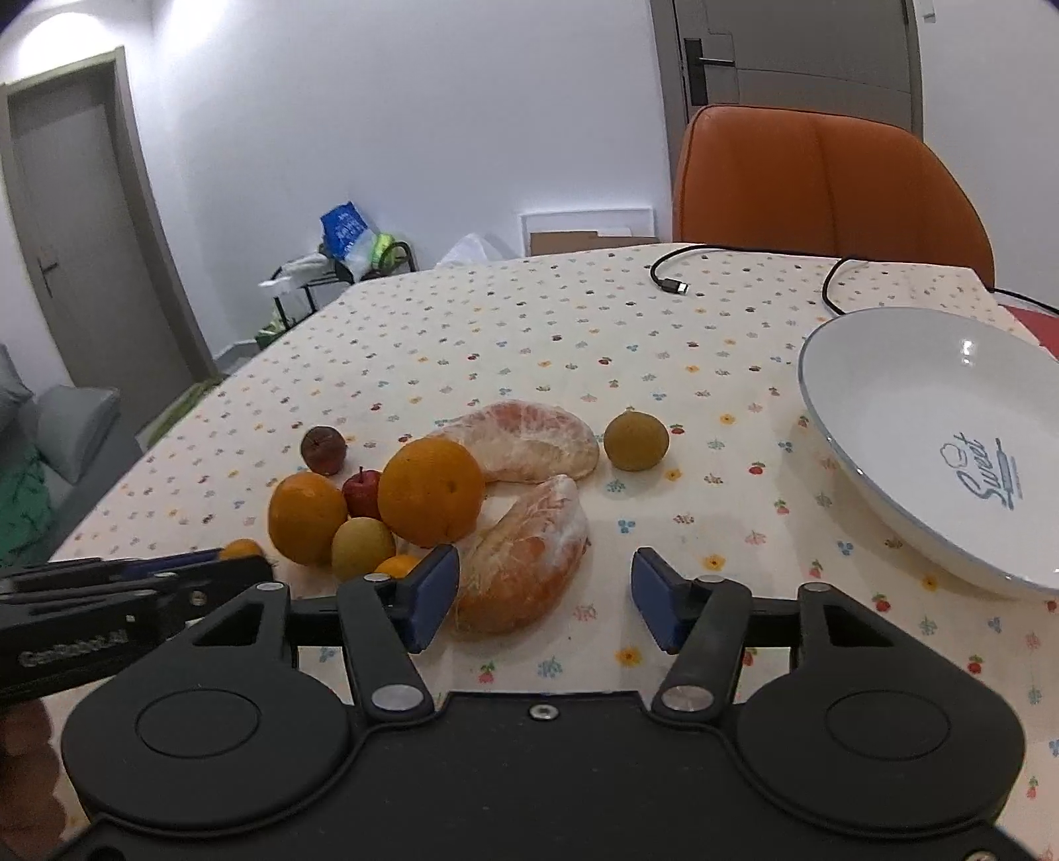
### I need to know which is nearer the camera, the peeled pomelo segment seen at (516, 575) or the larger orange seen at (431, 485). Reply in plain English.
Checking the peeled pomelo segment seen at (516, 575) against the larger orange seen at (431, 485), the one with less depth is the peeled pomelo segment.

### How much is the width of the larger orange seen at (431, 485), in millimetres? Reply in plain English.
The width of the larger orange seen at (431, 485) is 40 millimeters.

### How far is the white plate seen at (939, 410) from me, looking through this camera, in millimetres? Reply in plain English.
The camera's distance to the white plate seen at (939, 410) comes out to 196 millimeters.

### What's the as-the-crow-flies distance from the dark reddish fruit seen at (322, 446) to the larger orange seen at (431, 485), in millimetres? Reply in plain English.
Going straight from the dark reddish fruit seen at (322, 446) to the larger orange seen at (431, 485) covers 88 millimeters.

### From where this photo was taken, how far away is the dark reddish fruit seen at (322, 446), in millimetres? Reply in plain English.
The depth of the dark reddish fruit seen at (322, 446) is 231 millimeters.

